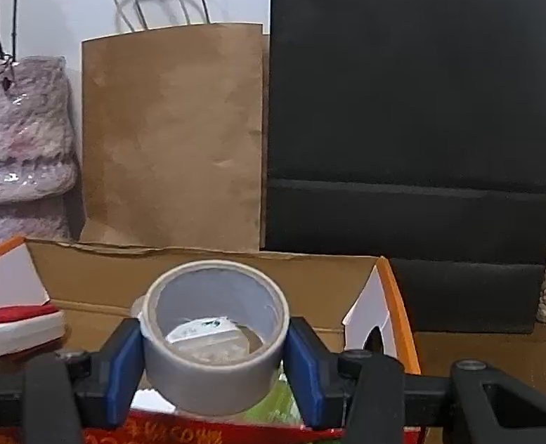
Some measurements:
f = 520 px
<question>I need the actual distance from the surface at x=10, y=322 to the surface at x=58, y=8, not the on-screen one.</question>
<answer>397 millimeters</answer>
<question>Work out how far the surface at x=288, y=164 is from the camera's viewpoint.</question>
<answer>431 millimeters</answer>
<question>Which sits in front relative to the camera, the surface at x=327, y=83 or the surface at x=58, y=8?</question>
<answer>The surface at x=327, y=83</answer>
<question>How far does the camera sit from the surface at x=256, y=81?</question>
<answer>469 millimeters</answer>
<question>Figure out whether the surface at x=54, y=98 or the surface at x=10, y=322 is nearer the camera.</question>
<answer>The surface at x=10, y=322</answer>
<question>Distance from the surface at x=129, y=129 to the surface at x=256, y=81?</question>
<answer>137 millimeters</answer>
